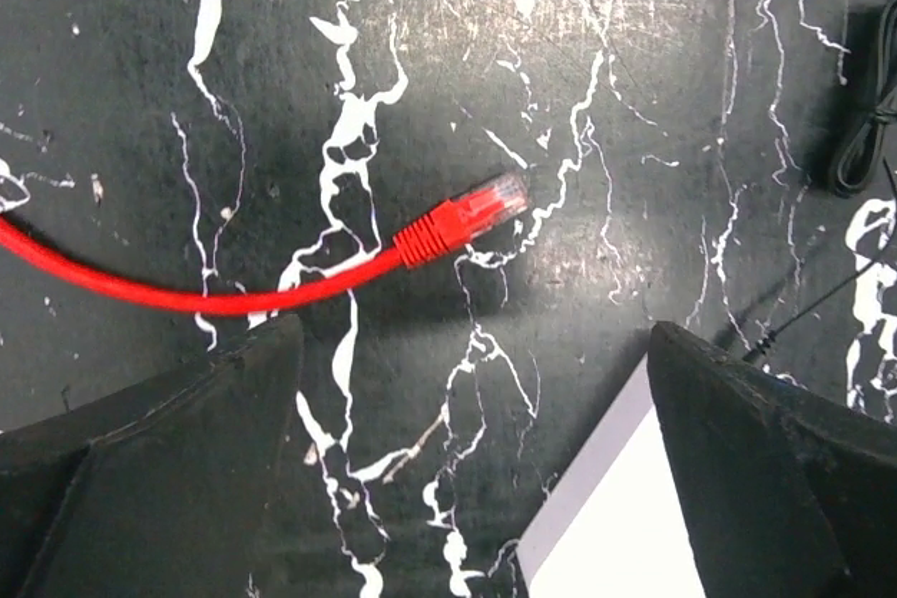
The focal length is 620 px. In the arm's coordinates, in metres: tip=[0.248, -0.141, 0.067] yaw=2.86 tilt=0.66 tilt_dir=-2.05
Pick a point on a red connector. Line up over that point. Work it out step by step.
Red connector: at (464, 217)
Spot straight below the gripper: (448, 273)
Gap right in the picture: about 0.004 m
Gap up in the picture: about 0.020 m
Picture right, in the arm's axes = (cos(yaw), sin(yaw)) = (cos(2.86), sin(2.86)) = (-0.961, 0.278)
Picture up, in the arm's axes = (-sin(yaw), cos(yaw)) = (-0.278, -0.961)
Move = gap right * picture right + gap up * picture up = 0.004 * (-0.961, 0.278) + 0.020 * (-0.278, -0.961) = (-0.009, -0.018) m
Goal = tip + move = (0.248, -0.141) + (-0.009, -0.018) = (0.239, -0.159) m
Length of the move = sqrt((-0.009)^2 + (-0.018)^2) = 0.02012 m
Lined up before moving (within 0.02 m)? 0.02012 >= 0.02, so no
